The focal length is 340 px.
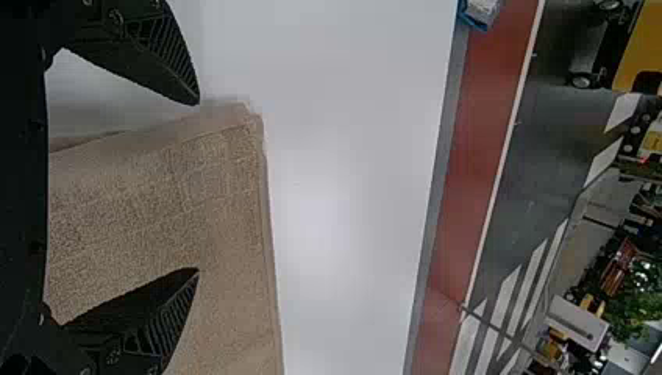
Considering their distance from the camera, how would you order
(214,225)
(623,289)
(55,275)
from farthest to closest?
(623,289) > (214,225) > (55,275)

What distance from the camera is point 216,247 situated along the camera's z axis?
0.26 m

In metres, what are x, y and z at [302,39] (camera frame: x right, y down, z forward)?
(-0.023, -0.113, 0.261)

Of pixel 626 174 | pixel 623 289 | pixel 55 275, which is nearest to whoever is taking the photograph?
pixel 55 275

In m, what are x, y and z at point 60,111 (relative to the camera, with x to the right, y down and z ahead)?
(-0.149, -0.041, 0.184)

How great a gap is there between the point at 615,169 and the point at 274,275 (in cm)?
844.5

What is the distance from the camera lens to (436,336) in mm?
3212

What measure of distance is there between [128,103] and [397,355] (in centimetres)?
56.9

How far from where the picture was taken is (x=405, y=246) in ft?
1.55

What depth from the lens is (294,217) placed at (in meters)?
0.32

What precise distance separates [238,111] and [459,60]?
1.92 meters

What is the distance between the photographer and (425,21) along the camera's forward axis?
341mm

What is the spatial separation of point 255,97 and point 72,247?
0.495 ft

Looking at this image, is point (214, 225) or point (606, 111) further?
point (606, 111)

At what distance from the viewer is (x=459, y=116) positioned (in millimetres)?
2091

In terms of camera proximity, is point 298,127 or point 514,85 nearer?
point 298,127

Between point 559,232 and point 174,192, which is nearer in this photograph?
point 174,192

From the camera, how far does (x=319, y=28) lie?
267 mm

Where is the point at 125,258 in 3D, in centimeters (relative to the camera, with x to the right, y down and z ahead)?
(-13.2, 4.7, 21.6)

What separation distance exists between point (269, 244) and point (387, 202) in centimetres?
17.4

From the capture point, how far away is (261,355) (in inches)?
12.89

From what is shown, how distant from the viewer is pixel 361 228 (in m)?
0.40

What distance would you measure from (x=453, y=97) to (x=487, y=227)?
5.499 feet
